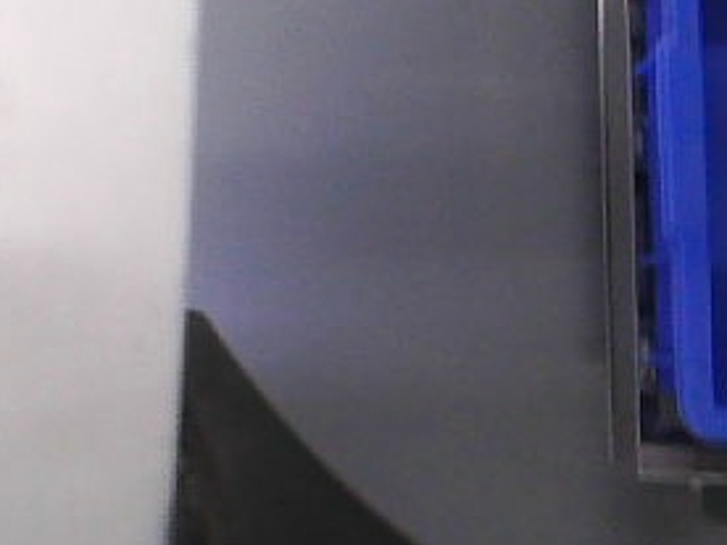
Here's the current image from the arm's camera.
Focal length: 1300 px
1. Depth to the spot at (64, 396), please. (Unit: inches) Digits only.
3.6
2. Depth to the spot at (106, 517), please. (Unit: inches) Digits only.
3.6
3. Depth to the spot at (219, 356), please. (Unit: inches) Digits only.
4.4
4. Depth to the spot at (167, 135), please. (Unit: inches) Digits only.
3.7
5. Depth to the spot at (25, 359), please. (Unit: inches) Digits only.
3.6
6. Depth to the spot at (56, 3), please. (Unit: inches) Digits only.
3.6
